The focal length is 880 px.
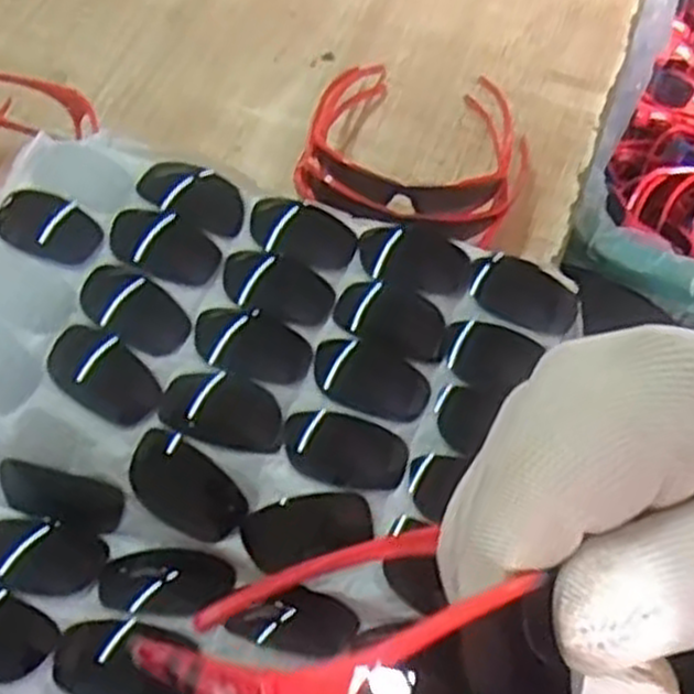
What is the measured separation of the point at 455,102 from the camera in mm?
629

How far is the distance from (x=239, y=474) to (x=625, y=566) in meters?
0.247

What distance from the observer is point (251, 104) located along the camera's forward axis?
629 mm

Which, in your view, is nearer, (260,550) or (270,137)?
(260,550)

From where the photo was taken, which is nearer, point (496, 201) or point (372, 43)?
point (496, 201)

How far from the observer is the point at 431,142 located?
617 millimetres

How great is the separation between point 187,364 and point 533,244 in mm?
270

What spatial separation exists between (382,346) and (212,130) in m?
0.260

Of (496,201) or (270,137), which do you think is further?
(270,137)

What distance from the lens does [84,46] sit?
2.119 ft

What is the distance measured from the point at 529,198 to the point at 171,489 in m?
0.313

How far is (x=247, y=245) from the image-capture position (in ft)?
1.432

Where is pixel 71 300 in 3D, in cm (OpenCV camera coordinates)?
(-12.9, -2.2, 41.4)

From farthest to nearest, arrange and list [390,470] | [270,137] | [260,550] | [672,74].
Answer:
[672,74] → [270,137] → [390,470] → [260,550]

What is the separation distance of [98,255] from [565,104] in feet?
1.214

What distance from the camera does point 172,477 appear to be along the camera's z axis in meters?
0.412

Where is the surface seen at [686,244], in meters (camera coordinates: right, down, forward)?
(0.272, -0.082, 0.695)

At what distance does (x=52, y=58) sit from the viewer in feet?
2.110

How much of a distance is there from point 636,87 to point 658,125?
24.1 centimetres

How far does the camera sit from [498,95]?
60.9cm

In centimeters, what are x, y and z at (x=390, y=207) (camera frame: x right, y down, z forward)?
(2.7, -8.6, 54.5)

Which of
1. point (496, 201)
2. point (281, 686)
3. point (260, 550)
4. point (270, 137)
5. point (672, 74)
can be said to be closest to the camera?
point (281, 686)

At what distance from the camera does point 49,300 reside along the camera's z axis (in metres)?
0.414
